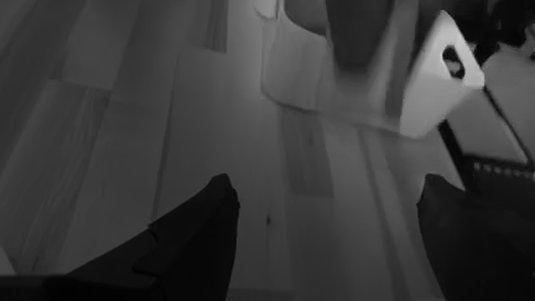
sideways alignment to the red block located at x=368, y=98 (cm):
right 2.1
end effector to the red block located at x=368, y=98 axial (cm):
5.6
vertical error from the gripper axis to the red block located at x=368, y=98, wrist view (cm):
up 1.2
